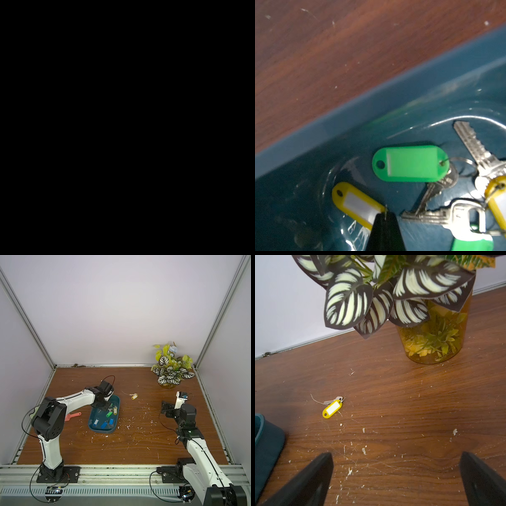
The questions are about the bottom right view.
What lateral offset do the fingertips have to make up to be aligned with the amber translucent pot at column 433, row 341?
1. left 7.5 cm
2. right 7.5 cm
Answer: 2. right 7.5 cm
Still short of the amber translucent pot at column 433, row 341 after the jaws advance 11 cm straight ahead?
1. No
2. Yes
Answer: 2. Yes
